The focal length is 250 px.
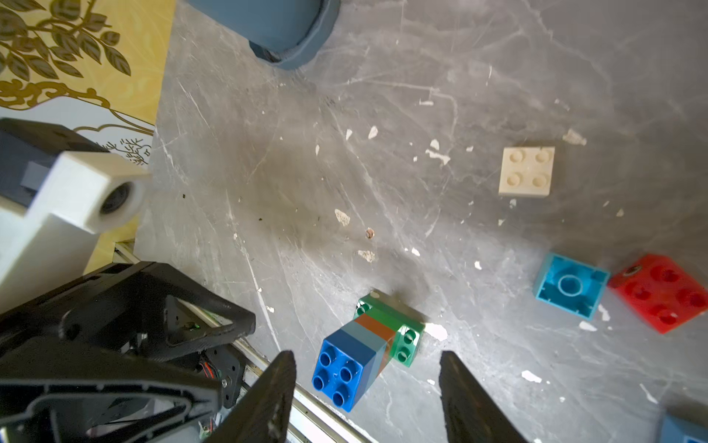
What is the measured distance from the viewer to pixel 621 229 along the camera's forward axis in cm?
17.4

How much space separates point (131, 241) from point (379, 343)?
571mm

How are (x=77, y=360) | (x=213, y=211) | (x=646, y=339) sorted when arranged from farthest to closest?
(x=213, y=211) → (x=646, y=339) → (x=77, y=360)

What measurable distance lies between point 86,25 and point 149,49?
2.97 inches

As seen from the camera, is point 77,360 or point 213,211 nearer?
point 77,360

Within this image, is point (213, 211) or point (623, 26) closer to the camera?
point (623, 26)

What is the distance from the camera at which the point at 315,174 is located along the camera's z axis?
0.953 ft

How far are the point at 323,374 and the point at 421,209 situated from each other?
5.94 inches

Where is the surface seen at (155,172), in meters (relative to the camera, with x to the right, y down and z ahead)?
(-0.371, -0.084, 0.446)

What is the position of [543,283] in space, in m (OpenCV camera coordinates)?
(0.127, 0.040, 0.175)

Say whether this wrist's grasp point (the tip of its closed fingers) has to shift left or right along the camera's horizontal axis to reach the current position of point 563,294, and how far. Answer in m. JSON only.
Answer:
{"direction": "right", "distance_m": 0.138}

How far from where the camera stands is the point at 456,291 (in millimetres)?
219

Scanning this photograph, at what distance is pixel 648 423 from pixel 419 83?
29.4 cm

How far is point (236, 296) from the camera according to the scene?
1.121 feet

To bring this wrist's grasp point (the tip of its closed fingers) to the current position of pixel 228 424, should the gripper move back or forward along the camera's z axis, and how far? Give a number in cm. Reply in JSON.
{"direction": "back", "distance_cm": 3.3}

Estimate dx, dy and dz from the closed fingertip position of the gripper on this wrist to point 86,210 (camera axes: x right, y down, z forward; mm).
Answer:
(-128, -56, 20)

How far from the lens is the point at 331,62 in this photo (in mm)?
287

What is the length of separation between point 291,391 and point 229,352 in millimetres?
291

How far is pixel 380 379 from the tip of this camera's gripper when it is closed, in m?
0.179

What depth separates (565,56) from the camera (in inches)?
7.56

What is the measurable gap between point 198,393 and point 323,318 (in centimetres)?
16.6

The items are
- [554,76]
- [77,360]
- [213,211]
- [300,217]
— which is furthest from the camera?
[213,211]

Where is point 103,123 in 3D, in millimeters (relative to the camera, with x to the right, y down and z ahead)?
(-446, -159, 429)

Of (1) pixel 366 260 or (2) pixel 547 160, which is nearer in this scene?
(2) pixel 547 160

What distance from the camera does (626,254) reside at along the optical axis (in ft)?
0.565

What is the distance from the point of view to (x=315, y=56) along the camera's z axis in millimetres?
298

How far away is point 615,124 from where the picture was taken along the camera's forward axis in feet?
0.584
